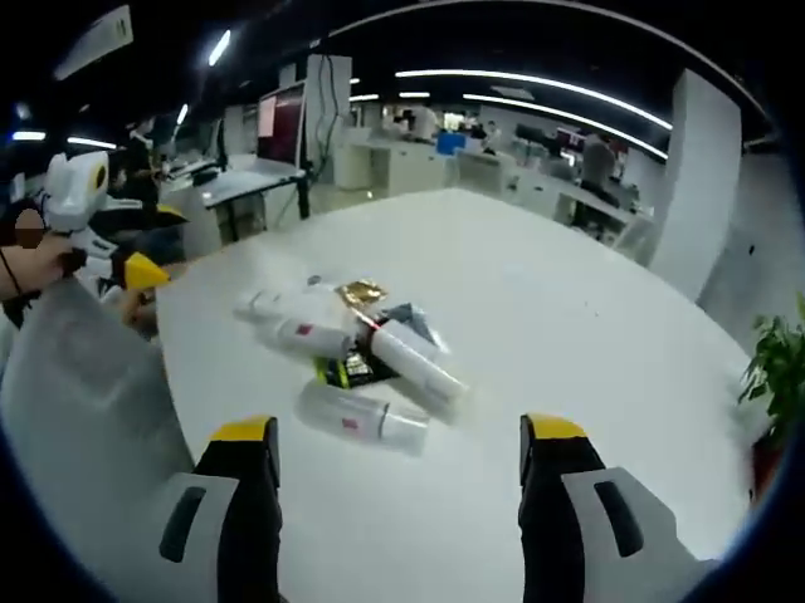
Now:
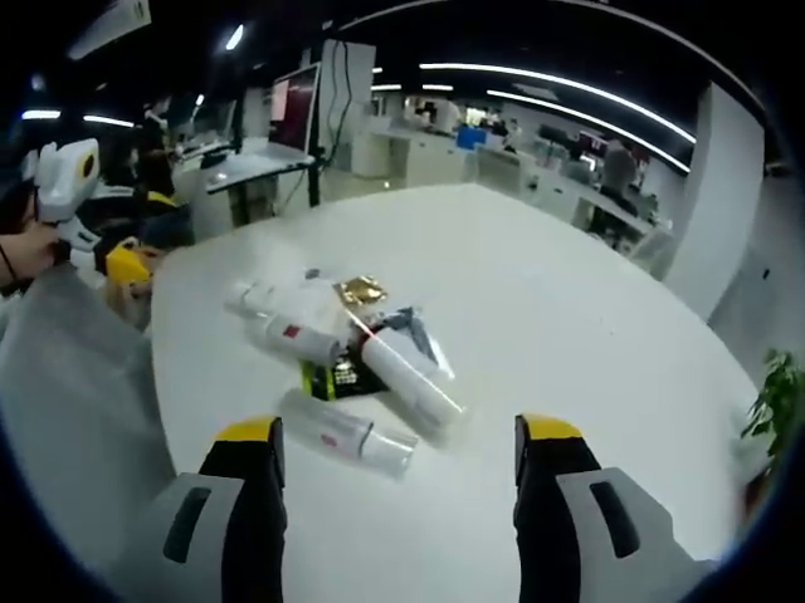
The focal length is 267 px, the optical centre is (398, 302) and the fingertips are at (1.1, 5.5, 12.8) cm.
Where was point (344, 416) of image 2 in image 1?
[360, 401]
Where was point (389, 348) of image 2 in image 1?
[395, 339]
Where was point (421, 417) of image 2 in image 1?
[431, 396]
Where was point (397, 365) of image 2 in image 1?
[404, 353]
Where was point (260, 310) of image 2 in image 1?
[271, 315]
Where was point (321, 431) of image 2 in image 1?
[341, 416]
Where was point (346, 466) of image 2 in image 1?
[366, 447]
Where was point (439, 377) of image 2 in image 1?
[442, 358]
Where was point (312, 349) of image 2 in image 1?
[325, 344]
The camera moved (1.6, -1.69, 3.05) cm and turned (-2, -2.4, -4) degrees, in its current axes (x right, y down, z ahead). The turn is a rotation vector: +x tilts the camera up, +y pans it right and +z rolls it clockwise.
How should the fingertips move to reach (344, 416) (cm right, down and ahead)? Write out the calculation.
Same point in image 1: (360, 401)
Lens distortion: too large to triangulate
Depth ~ 20.9 cm
Right of the camera ~ -4.6 cm
Down from the camera ~ 9.7 cm
From the fingertips = (right, down, depth) - fingertips = (-4.6, 9.7, 20.9) - (1.1, 5.5, 12.8) = (-5.7, 4.2, 8.1) cm
Would the fingertips close on that exact spot? no
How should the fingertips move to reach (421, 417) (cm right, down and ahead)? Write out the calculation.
Same point in image 1: (431, 396)
Lens distortion: too large to triangulate
Depth ~ 23.2 cm
Right of the camera ~ 2.2 cm
Down from the camera ~ 10.8 cm
From the fingertips = (right, down, depth) - fingertips = (2.2, 10.8, 23.2) - (1.1, 5.5, 12.8) = (1.1, 5.3, 10.4) cm
Would the fingertips close on that exact spot? no
